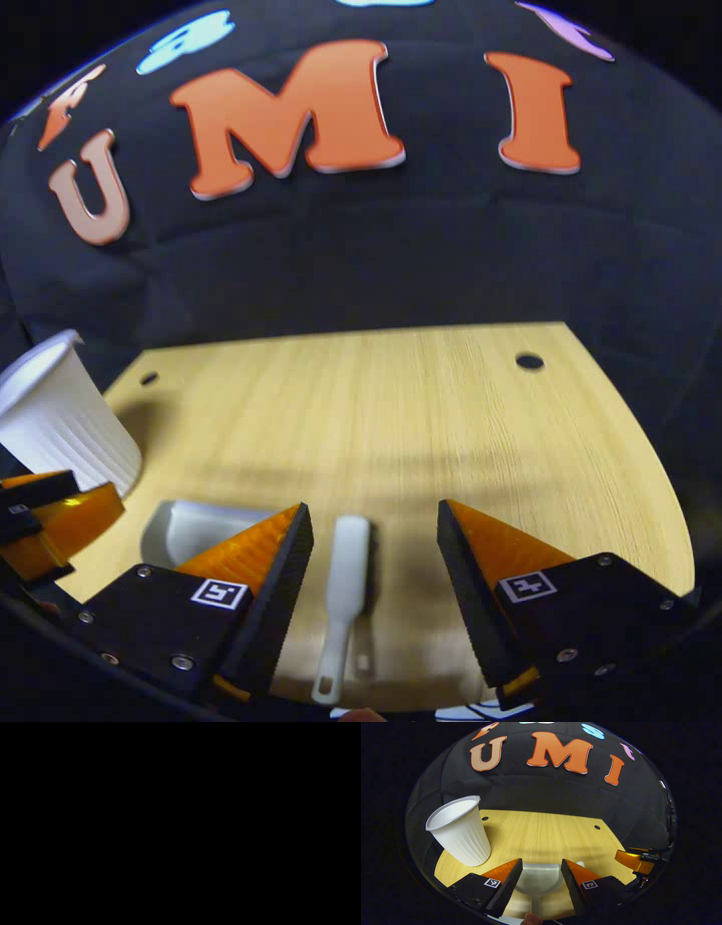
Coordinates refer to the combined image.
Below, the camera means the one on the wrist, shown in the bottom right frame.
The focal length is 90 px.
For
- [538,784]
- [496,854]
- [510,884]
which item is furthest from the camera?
[538,784]

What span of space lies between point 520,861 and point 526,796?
1.186ft

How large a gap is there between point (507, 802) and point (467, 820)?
0.324 metres

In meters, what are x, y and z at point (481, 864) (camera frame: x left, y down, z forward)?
(0.177, 0.129, 0.199)

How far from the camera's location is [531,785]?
364 millimetres

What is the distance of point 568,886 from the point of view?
84mm

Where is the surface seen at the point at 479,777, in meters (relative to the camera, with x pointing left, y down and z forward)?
(0.289, -0.256, 0.290)

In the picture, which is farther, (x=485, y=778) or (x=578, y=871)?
(x=485, y=778)

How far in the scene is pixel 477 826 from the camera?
0.170 meters

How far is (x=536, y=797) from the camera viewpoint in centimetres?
41.8

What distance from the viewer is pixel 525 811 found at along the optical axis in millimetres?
481

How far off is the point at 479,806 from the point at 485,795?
3.98 inches

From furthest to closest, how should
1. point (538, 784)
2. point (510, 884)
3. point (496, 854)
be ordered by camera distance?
point (538, 784)
point (496, 854)
point (510, 884)

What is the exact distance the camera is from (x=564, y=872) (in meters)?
0.119

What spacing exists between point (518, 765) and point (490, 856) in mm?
398

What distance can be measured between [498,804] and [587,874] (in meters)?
0.489

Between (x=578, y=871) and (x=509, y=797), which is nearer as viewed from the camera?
(x=578, y=871)

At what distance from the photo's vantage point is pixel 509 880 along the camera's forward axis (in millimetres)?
76

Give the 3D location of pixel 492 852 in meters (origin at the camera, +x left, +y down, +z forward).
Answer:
(0.157, 0.101, 0.249)

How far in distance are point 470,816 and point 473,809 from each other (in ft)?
0.055

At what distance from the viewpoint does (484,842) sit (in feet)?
0.678

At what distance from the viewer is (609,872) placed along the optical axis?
0.682 ft
